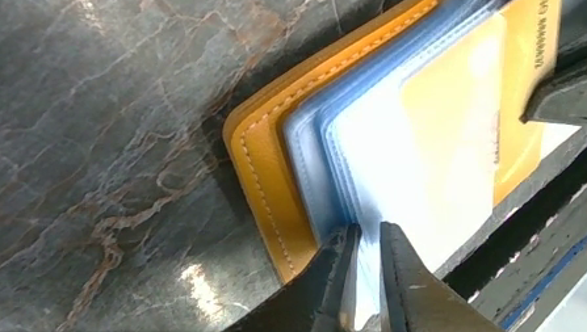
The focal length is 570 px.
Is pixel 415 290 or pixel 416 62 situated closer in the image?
pixel 415 290

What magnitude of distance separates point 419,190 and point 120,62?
0.09 m

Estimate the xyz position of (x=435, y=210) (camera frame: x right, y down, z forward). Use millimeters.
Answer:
(41, 13, 160)

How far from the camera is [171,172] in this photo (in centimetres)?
11.1

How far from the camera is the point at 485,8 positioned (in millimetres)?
133

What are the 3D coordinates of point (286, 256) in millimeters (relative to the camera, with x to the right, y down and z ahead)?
(-1, 22, 140)

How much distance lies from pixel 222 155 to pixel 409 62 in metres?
0.04

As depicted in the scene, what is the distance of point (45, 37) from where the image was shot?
0.280ft

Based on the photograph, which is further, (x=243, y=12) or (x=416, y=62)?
(x=416, y=62)

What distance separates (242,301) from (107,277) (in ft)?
0.13

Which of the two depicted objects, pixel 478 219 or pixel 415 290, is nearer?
pixel 415 290

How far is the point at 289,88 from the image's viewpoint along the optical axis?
114 mm

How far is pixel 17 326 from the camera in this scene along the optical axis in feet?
0.35

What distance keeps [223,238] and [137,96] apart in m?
0.04

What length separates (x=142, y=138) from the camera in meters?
0.10

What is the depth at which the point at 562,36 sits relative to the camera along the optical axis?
161mm

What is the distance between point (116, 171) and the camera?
103 mm
